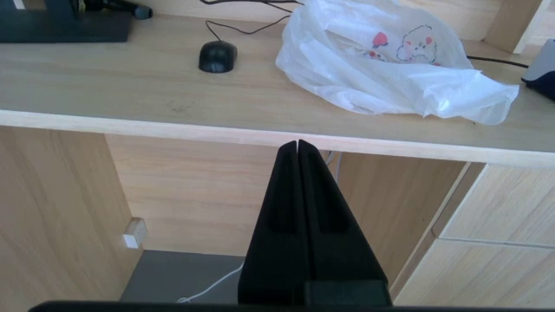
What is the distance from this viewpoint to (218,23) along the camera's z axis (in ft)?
2.078

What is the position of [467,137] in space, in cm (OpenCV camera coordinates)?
(20.8, -2.4, 30.3)

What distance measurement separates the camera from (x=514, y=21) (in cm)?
60.5

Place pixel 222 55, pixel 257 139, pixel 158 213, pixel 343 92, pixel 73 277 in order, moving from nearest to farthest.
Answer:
pixel 257 139, pixel 343 92, pixel 222 55, pixel 73 277, pixel 158 213

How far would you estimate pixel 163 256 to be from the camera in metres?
1.200

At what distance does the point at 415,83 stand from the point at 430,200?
200 mm

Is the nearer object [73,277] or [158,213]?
[73,277]

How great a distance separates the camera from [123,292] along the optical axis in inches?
43.06

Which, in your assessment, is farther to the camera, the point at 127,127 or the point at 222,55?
the point at 222,55

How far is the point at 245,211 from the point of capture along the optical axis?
3.454ft

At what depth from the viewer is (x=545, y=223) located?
364mm

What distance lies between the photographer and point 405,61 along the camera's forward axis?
471mm

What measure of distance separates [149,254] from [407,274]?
1095 mm

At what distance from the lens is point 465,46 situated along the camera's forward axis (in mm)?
635

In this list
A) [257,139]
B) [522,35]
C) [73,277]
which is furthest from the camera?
[73,277]

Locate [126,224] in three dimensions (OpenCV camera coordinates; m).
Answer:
(-0.561, 0.244, 1.059)

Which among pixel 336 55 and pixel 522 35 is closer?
pixel 336 55

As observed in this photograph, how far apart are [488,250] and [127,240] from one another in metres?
1.109

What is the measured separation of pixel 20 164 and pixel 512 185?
862 mm

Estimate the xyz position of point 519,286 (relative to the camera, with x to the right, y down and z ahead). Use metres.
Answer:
(0.376, 0.196, 0.430)

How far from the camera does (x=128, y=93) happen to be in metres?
0.343

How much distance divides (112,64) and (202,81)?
150 mm

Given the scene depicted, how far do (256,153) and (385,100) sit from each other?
24.20 inches
